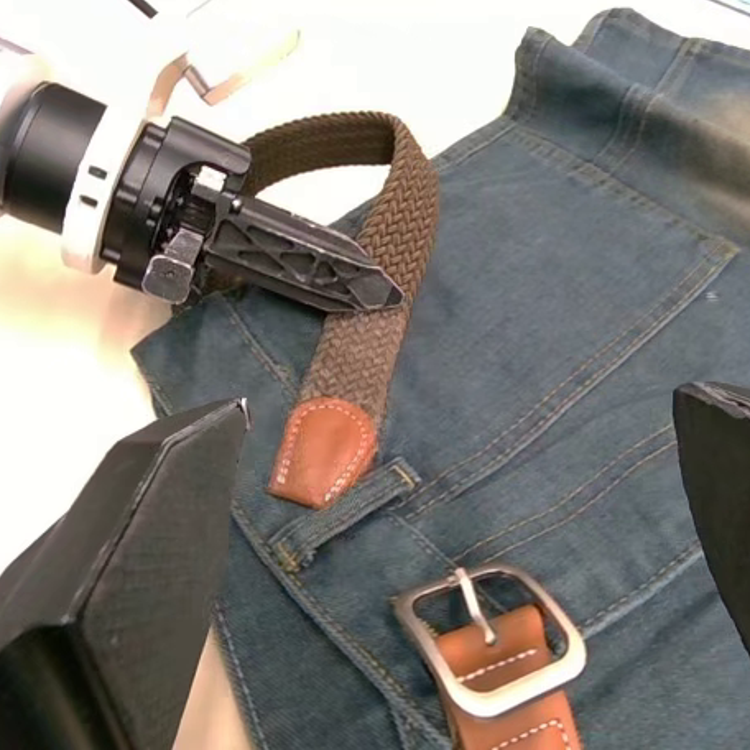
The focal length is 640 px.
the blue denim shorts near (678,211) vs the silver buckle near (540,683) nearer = The silver buckle.
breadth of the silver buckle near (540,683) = 3.8 cm.
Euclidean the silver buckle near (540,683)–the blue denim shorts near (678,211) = 21.9 cm.
